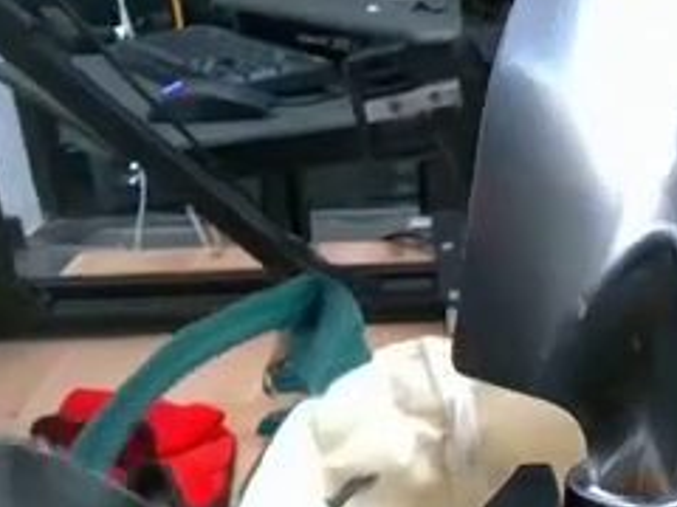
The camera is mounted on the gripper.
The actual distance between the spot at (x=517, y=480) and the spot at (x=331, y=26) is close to 123.8 cm.
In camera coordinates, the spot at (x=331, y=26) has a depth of 129.3 cm.
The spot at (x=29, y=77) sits 65.6 cm from the camera.
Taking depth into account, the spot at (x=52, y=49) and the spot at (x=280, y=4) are 88.5 cm apart.
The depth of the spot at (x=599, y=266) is 9.6 cm.
